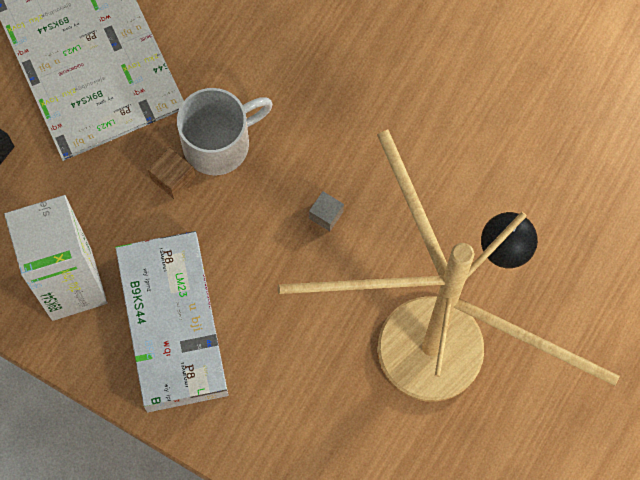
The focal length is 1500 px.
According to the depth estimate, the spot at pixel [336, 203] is 6 feet from the camera.
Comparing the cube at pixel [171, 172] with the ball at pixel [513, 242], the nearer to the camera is the ball.
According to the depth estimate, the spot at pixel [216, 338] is 6 feet from the camera.
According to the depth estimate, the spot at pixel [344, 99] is 6 feet from the camera.
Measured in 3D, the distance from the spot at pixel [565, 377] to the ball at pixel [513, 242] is 1 foot.
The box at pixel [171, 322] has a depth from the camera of 6 feet.
